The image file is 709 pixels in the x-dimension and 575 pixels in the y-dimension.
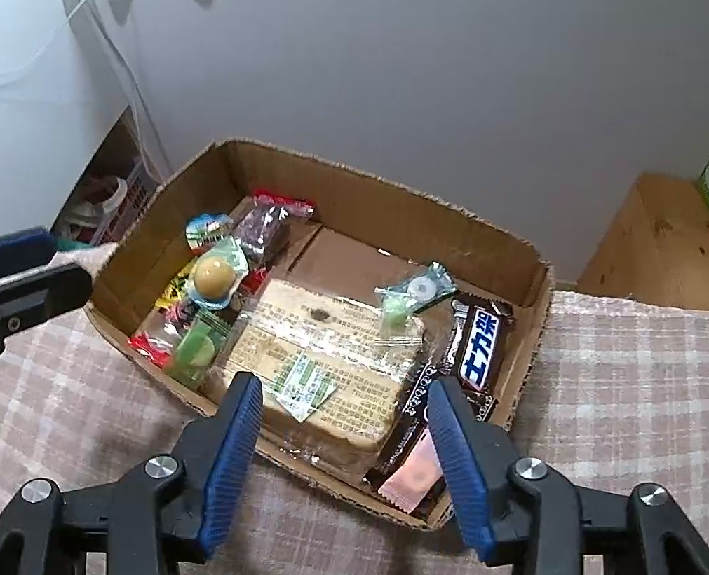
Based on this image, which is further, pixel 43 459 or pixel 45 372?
pixel 45 372

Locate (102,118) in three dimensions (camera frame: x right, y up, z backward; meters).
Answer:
(-0.443, 0.296, -0.625)

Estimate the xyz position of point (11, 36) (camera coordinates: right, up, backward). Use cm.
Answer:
(-47.2, 34.5, -37.7)

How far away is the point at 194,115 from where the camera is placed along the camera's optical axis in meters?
0.706

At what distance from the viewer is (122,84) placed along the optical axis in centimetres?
64.3

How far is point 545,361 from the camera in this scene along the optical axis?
0.261 metres

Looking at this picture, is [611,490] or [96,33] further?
[96,33]

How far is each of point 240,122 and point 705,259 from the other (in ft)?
2.780

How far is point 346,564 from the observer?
0.696 feet

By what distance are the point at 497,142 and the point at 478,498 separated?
2.278 ft

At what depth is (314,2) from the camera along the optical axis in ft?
1.640

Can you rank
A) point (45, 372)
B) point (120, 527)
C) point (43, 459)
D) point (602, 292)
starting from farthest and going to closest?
point (602, 292) → point (45, 372) → point (43, 459) → point (120, 527)

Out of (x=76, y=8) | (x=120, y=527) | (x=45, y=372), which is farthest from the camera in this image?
(x=76, y=8)

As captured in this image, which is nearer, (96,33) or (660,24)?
(660,24)

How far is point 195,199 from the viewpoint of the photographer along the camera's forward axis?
1.008 ft

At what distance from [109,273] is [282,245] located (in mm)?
125

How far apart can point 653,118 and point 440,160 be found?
390 mm

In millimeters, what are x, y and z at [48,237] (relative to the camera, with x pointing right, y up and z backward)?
(-137, 22, -158)

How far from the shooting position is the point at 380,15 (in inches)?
19.99

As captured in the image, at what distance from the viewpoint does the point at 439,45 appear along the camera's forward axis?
0.534 m

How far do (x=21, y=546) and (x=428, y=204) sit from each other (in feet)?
0.834

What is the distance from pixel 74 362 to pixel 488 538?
33.1cm

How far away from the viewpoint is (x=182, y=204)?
11.78 inches
